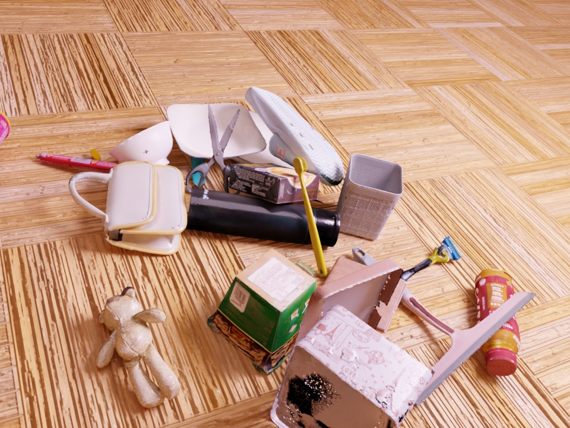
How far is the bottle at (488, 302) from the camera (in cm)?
81.7
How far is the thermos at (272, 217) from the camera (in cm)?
89.2
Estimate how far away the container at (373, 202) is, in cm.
93.0
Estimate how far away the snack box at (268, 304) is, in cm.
73.0
